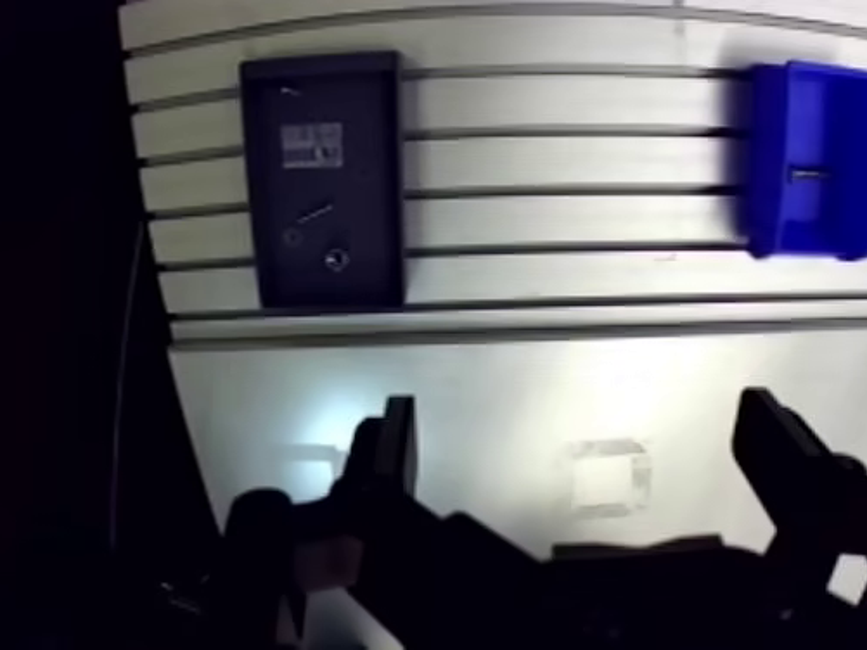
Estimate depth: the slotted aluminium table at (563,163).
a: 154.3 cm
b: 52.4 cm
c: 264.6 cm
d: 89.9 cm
b
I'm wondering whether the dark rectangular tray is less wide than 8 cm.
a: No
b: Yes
a
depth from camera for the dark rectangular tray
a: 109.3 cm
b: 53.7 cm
b
